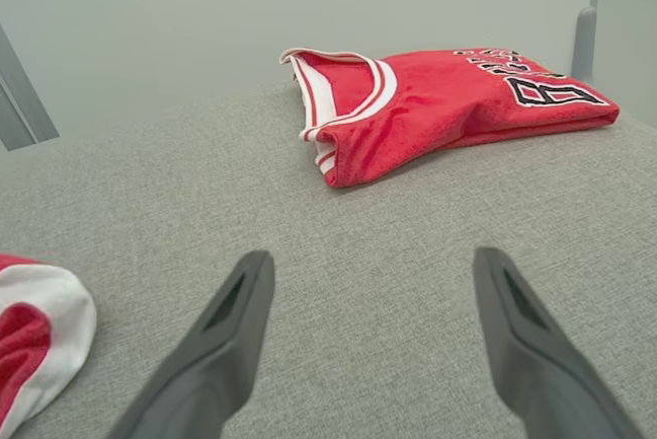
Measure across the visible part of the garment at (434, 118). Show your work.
Actual size ≈ 21.8 cm
Edge pixels: (306, 118), (616, 118)
Size in pixels = 616 − 306 = 310 px
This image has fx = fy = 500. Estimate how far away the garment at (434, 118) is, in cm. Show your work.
Distance from the camera = focal length × actual size ÷ size in pixels = 500 × 21.8 ÷ 310 = 35.2 cm
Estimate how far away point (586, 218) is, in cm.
27.7
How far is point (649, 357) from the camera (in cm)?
21.5
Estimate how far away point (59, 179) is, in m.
0.373
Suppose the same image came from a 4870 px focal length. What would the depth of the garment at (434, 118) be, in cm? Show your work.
Distance from the camera = focal length × actual size ÷ size in pixels = 4870 × 21.8 ÷ 310 = 342.5 cm
